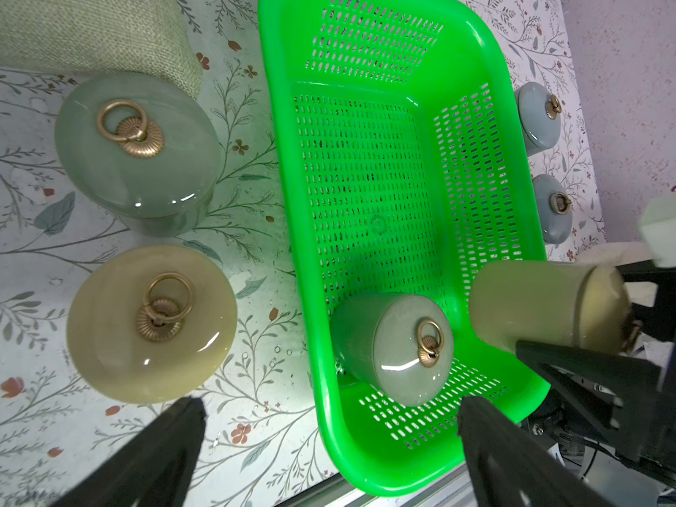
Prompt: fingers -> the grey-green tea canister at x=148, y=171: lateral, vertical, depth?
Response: 10.2 cm to the left; 5.5 cm up; 9.1 cm forward

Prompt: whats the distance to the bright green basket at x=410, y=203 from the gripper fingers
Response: around 27.8 cm

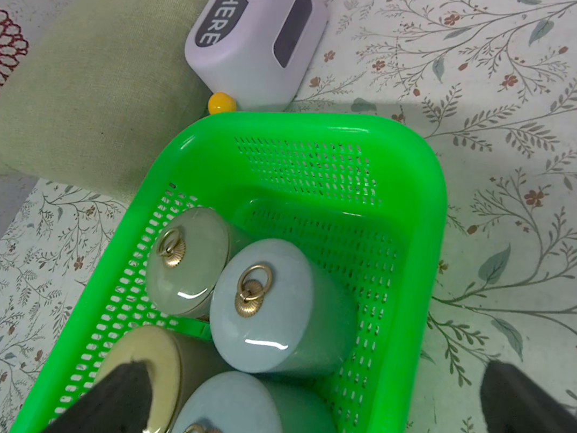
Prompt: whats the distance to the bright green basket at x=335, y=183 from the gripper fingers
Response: around 23.3 cm

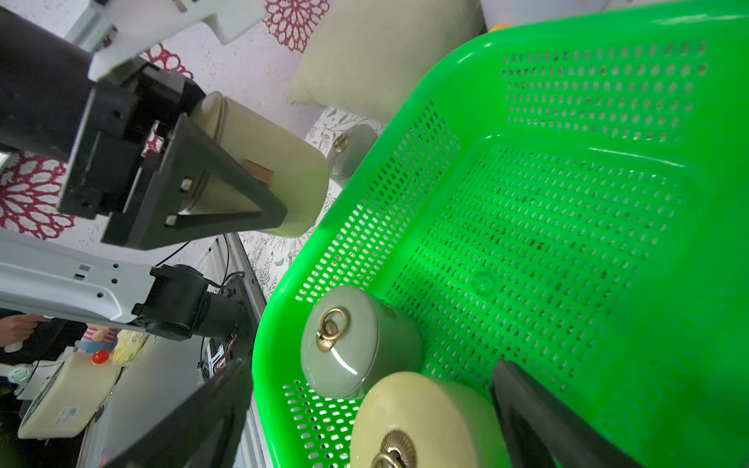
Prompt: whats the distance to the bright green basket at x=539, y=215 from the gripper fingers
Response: around 22.6 cm

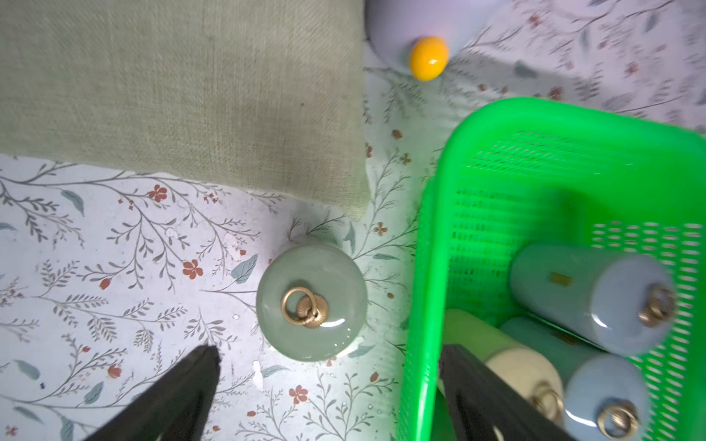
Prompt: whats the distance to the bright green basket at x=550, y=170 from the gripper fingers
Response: around 27.5 cm

